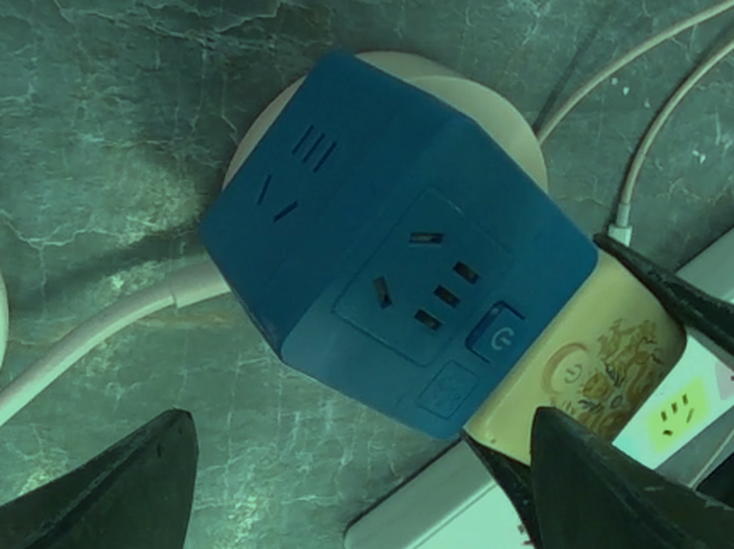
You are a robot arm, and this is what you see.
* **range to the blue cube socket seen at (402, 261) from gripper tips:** 3.4 centimeters
